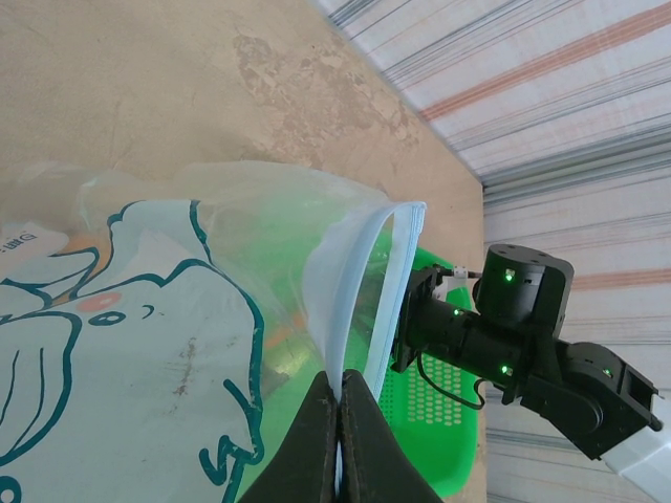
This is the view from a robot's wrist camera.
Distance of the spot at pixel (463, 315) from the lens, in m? 0.391 meters
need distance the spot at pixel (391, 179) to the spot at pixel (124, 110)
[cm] 40.3 centimeters
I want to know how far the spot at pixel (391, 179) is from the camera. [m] 0.641 meters
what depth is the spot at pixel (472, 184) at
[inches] 35.1 inches
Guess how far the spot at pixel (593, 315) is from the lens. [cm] 76.5 centimeters
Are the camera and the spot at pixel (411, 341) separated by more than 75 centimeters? No
